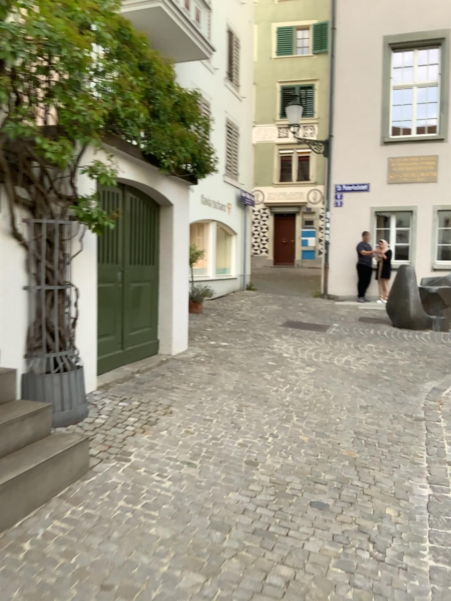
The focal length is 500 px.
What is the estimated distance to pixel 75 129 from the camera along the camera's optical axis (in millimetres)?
3572

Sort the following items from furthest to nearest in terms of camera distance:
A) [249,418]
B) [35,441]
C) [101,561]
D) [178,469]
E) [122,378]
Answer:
1. [122,378]
2. [249,418]
3. [178,469]
4. [35,441]
5. [101,561]

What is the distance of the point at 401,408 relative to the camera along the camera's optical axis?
483 centimetres

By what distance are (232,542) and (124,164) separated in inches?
138

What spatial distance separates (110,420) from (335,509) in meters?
1.81

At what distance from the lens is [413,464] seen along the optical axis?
11.8ft

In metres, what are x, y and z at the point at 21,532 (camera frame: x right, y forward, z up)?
(-0.97, 2.39, -1.11)

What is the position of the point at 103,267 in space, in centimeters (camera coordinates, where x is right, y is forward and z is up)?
(-113, 463, 29)

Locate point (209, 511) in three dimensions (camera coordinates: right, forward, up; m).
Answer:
(-0.09, 2.71, -1.15)

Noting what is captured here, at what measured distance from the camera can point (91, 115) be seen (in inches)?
141

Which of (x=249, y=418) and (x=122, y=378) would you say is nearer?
(x=249, y=418)

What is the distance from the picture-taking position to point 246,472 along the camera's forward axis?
3205 mm

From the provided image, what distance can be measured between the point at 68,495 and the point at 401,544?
179 centimetres

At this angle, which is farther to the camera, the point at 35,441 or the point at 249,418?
the point at 249,418

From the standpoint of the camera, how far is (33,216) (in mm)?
3566

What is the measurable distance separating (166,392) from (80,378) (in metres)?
0.95

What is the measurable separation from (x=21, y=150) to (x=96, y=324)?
1.60 m

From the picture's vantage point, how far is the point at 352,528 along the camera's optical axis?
269cm

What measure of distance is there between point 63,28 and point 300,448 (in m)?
3.23

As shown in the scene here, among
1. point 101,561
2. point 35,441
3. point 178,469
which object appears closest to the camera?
point 101,561

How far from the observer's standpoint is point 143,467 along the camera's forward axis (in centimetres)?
314

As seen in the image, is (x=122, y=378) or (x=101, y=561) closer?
(x=101, y=561)

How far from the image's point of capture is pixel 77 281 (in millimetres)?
4176
